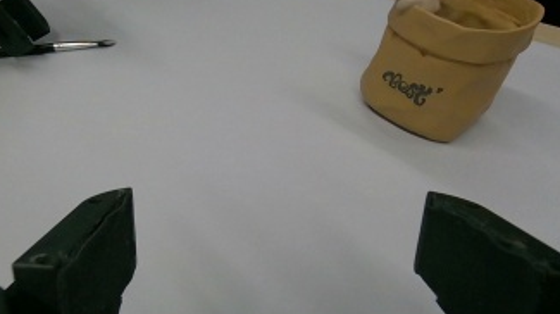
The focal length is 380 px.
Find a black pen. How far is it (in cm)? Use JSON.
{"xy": [62, 47], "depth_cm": 35.1}
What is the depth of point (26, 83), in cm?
31.6
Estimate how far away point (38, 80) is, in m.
0.319
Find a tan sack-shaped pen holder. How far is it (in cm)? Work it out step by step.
Pixel: (433, 76)
Edges: (388, 24), (502, 81)
Size in the image = √((502 − 388)² + (81 − 24)²) = 127 px
Physical size ≈ 7.3 cm
Depth = focal length × physical size / size in the image = 380 × 7.3 / 127 = 21.8 cm
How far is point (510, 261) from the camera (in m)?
0.068
